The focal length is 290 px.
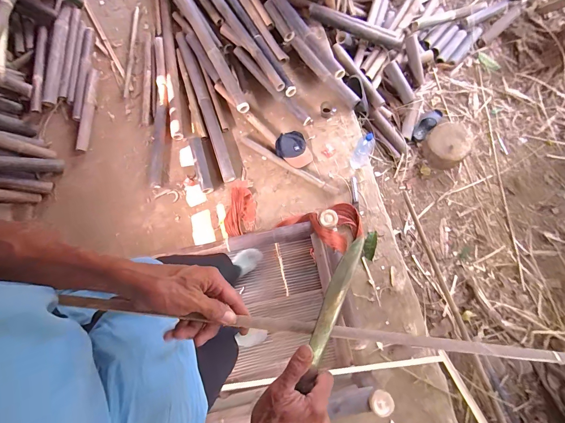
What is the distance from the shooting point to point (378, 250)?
155.8 cm

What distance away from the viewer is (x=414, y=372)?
1421 mm

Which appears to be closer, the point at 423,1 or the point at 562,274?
the point at 562,274

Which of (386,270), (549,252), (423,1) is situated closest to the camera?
(386,270)

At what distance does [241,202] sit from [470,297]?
1.42m

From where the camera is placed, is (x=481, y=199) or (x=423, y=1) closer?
(x=481, y=199)

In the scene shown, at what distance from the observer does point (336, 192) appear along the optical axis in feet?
5.42

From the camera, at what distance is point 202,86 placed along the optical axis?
1.79 meters

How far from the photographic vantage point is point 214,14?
183.1cm

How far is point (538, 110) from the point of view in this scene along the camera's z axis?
1.87 metres

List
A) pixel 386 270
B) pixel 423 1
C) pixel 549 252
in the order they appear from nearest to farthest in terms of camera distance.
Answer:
pixel 386 270 → pixel 549 252 → pixel 423 1

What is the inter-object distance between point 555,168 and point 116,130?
2735 mm

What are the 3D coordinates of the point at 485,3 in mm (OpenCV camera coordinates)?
(1406, -1443, 2018)

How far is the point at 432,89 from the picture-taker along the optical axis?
1938mm

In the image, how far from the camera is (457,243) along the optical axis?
176.5 cm

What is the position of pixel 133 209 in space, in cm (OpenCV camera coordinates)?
(-86.4, -1.2, 168.9)

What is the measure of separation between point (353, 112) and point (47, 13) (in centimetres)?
202.5

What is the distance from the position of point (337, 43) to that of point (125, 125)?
143.5cm

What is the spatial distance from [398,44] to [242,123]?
1.14 metres

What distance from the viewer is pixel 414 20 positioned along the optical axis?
1958 mm

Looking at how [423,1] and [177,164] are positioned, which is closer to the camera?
[177,164]

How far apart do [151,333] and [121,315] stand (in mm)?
51

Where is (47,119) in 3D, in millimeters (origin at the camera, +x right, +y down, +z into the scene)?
(-1412, -553, 1749)
